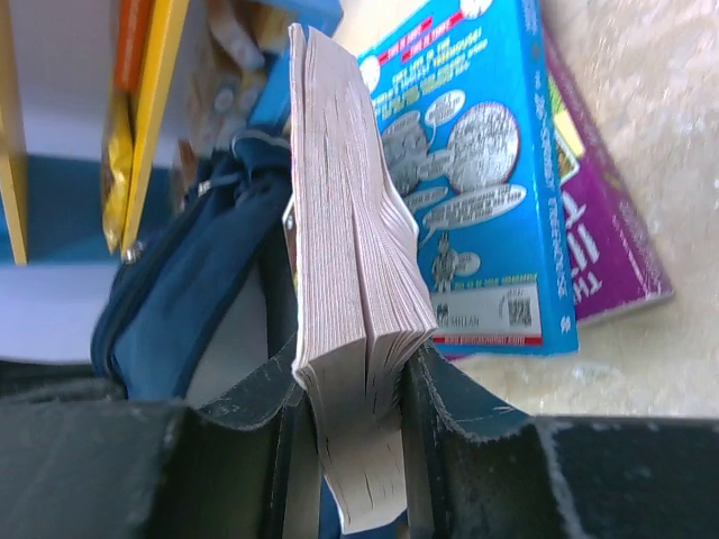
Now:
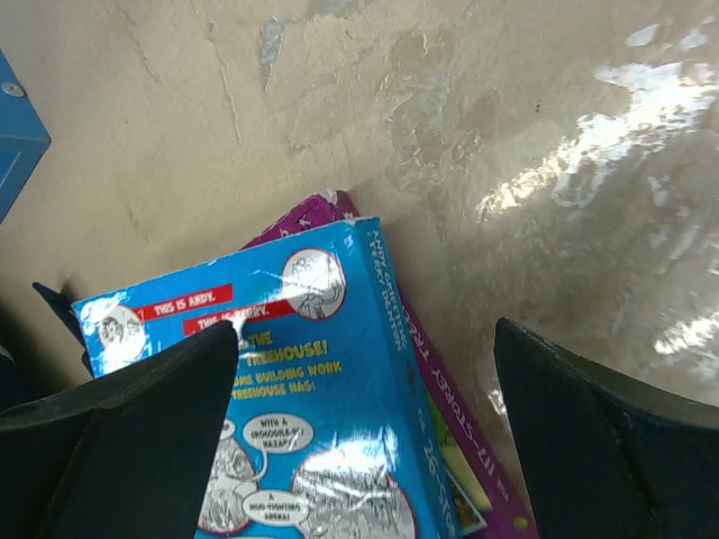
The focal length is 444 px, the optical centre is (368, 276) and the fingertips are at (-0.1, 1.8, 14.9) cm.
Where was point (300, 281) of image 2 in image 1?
out of view
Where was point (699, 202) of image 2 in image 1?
out of view
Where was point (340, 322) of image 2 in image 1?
[490, 11]
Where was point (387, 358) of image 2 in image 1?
[516, 28]
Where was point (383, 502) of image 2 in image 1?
[500, 131]
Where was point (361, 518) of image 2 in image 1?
[485, 150]
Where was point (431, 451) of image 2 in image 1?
[542, 104]
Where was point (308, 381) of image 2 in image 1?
[467, 61]
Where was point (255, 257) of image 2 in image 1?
out of view
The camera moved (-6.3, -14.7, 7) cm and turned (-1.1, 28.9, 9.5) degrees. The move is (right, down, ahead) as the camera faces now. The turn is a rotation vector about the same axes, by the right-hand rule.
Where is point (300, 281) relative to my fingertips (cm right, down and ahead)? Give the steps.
In image 1: out of view, so can't triangulate
Estimated depth ≈ 14.1 cm
Right of the camera = (x − centre x) × depth / focal length = (300 − 368) × 14.1 / 444 = -2.2 cm
Down from the camera = (y − centre y) × depth / focal length = (281 − 276) × 14.1 / 444 = 0.2 cm
Offset = (right, down, depth) − fingertips = (-2.2, 0.2, 14.1) − (-0.1, 1.8, 14.9) = (-2.1, -1.6, -0.8) cm
Between the fingers? maybe
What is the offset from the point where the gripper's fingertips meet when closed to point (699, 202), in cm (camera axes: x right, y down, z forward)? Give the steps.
In image 1: out of view, so can't triangulate
Estimated depth ≈ 13.1 cm
Right of the camera = (x − centre x) × depth / focal length = (699 − 368) × 13.1 / 444 = 9.8 cm
Down from the camera = (y − centre y) × depth / focal length = (202 − 276) × 13.1 / 444 = -2.2 cm
Offset = (right, down, depth) − fingertips = (9.8, -2.2, 13.1) − (-0.1, 1.8, 14.9) = (9.9, -4.0, -1.8) cm
Between the fingers? no
